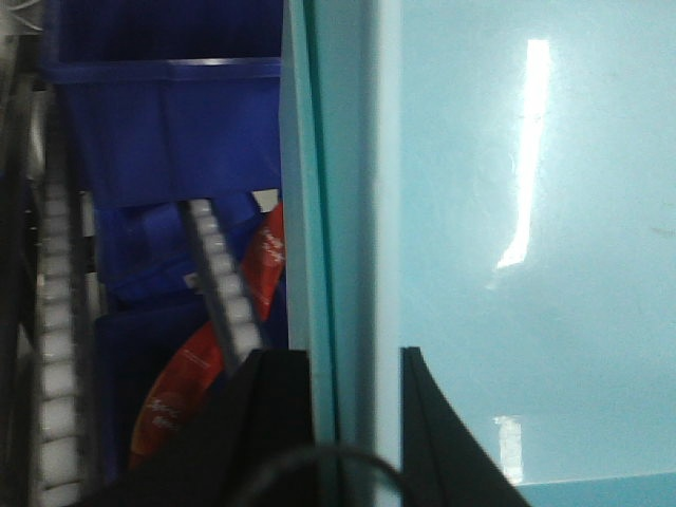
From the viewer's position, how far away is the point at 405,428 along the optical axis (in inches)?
3.17

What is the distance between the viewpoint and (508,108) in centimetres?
18.3

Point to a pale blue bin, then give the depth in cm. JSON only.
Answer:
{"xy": [507, 211], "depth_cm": 18.0}

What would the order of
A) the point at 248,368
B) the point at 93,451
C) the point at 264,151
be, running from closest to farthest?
1. the point at 248,368
2. the point at 93,451
3. the point at 264,151

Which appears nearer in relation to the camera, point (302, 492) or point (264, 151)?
point (302, 492)

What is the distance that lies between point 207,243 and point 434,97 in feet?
1.462

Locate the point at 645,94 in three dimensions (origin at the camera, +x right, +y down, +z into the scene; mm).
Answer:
(125, -53, 205)

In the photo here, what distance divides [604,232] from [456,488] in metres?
0.162

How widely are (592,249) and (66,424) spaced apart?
1.249 feet

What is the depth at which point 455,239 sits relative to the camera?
0.576ft

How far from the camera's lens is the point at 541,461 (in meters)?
0.195

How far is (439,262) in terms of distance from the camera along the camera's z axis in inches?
6.91

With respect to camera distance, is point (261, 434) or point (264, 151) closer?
point (261, 434)

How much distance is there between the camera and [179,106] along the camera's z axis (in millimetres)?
517

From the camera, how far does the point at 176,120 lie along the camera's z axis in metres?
0.529

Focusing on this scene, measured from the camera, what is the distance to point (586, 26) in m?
0.196

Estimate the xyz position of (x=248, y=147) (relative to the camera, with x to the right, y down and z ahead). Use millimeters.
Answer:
(-86, -93, 582)

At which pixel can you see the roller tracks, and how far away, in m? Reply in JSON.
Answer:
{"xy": [223, 286], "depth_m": 0.537}

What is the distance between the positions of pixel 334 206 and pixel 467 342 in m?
0.104
